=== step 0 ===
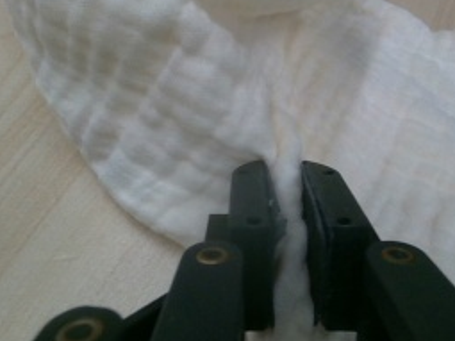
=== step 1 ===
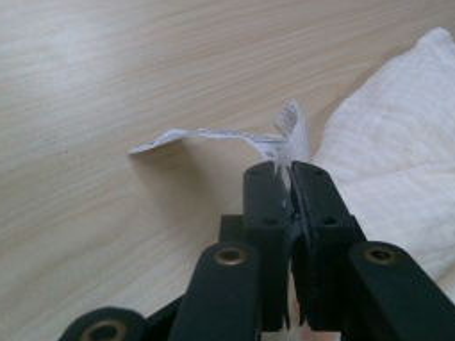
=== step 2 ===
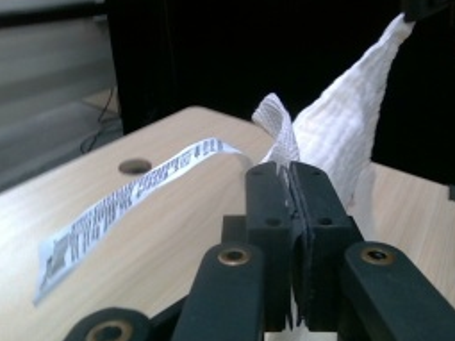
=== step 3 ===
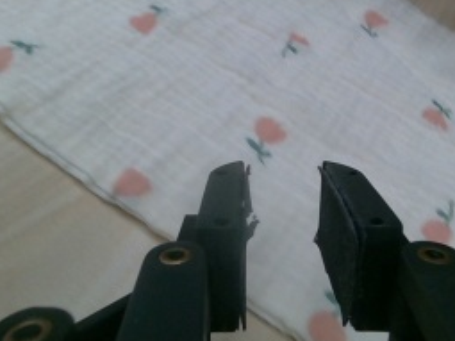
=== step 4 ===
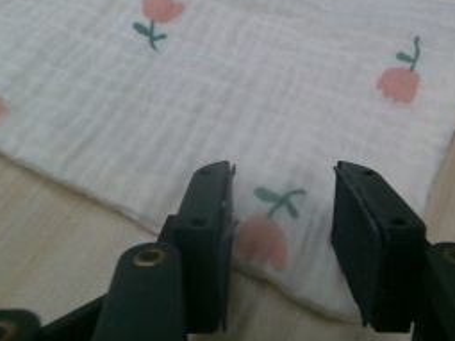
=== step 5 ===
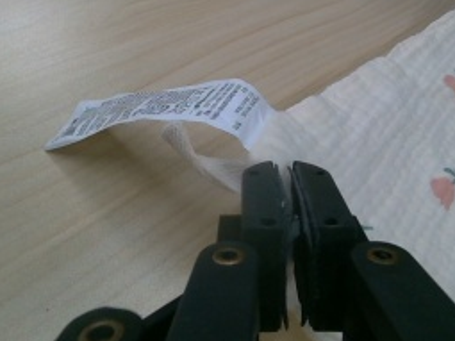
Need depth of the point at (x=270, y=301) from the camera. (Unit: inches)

Close to 3.0 inches.

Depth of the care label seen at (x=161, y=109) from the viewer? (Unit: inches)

Its depth is about 5.2 inches.

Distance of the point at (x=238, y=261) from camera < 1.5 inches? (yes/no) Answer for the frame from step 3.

no

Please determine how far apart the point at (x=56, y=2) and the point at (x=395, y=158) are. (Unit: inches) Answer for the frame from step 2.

My estimate is 53.0 inches.

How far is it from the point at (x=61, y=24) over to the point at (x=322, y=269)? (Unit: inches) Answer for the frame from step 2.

approx 69.9 inches

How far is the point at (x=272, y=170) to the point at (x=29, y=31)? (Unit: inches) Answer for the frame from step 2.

Looks like 65.6 inches.

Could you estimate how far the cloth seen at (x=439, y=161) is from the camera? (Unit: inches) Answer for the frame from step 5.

The cloth seen at (x=439, y=161) sits about 7.4 inches away.

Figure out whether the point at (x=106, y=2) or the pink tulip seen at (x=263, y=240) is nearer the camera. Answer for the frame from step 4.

The pink tulip seen at (x=263, y=240), it seems.

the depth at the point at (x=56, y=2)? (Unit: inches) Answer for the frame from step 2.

About 58.5 inches.

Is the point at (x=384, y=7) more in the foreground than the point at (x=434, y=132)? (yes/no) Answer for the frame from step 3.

no

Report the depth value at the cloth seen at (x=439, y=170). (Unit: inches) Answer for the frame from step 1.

About 7.1 inches from the camera.

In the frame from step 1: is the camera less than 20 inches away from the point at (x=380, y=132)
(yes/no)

yes

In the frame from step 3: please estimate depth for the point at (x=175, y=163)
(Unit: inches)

I'd estimate 6.9 inches.

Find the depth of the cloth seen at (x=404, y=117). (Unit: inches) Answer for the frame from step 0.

Close to 4.4 inches.

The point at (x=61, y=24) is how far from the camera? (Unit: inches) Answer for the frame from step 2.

I'd say 62.7 inches.

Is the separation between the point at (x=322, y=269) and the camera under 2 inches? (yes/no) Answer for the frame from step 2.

no

